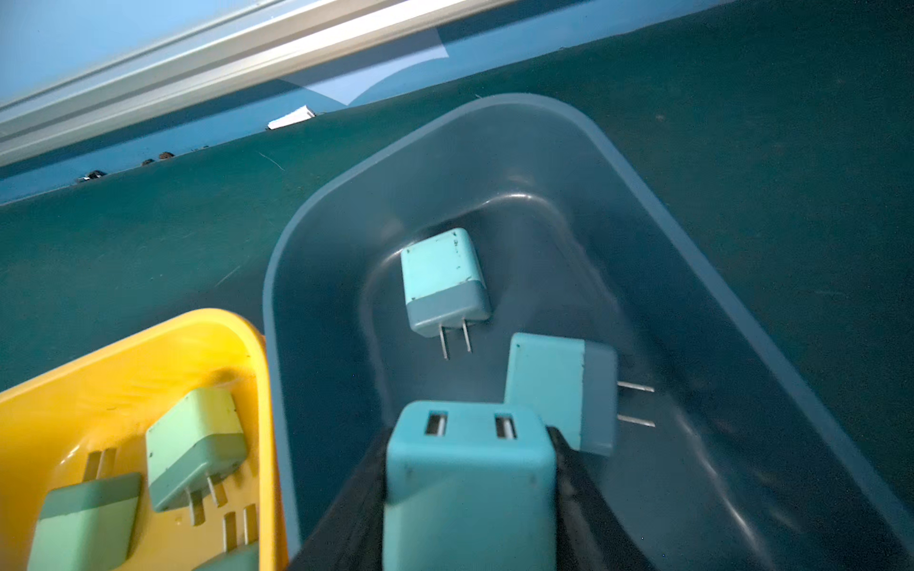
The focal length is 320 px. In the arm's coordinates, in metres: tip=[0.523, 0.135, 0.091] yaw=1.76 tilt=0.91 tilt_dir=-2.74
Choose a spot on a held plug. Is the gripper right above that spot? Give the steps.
Held plug: at (470, 459)
Going straight down, the gripper lands at: (473, 456)
Offset right in the picture ≈ 0.005 m
Offset up in the picture ≈ 0.001 m
Picture right, in the arm's axes = (cos(yaw), sin(yaw)) = (cos(1.76), sin(1.76)) = (-0.188, 0.982)
Picture up, in the arm's axes = (-sin(yaw), cos(yaw)) = (-0.982, -0.188)
Move = offset right * picture right + offset up * picture up = 0.005 * (-0.188, 0.982) + 0.001 * (-0.982, -0.188) = (-0.002, 0.005) m
Target = tip + move = (0.523, 0.135) + (-0.002, 0.005) = (0.521, 0.140) m
Distance to move = sqrt((-0.002)^2 + 0.005^2) = 0.005 m
Lined up (within 0.02 m)? 0.005 < 0.02, so yes
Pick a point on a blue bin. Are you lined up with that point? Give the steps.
Blue bin: at (643, 207)
Going straight down, the gripper lands at: (473, 456)
Offset right in the picture ≈ 0.063 m
Offset up in the picture ≈ 0.074 m
Picture right, in the arm's axes = (cos(yaw), sin(yaw)) = (cos(1.76), sin(1.76)) = (-0.188, 0.982)
Picture up, in the arm's axes = (-sin(yaw), cos(yaw)) = (-0.982, -0.188)
Move = offset right * picture right + offset up * picture up = 0.063 * (-0.188, 0.982) + 0.074 * (-0.982, -0.188) = (-0.085, 0.048) m
Target = tip + move = (0.523, 0.135) + (-0.085, 0.048) = (0.438, 0.183) m
Distance to move = sqrt((-0.085)^2 + 0.048^2) = 0.098 m
Lined up (within 0.02 m)? 0.098 >= 0.02, so no
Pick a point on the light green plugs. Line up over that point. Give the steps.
Light green plugs: at (195, 445)
Going straight down, the gripper lands at: (473, 456)
Offset right in the picture ≈ -0.164 m
Offset up in the picture ≈ -0.003 m
Picture right, in the arm's axes = (cos(yaw), sin(yaw)) = (cos(1.76), sin(1.76)) = (-0.188, 0.982)
Picture up, in the arm's axes = (-sin(yaw), cos(yaw)) = (-0.982, -0.188)
Move = offset right * picture right + offset up * picture up = -0.164 * (-0.188, 0.982) + (-0.003) * (-0.982, -0.188) = (0.034, -0.160) m
Target = tip + move = (0.523, 0.135) + (0.034, -0.160) = (0.557, -0.025) m
Distance to move = sqrt(0.034^2 + (-0.160)^2) = 0.164 m
Lined up before moving (within 0.02 m)? 0.164 >= 0.02, so no
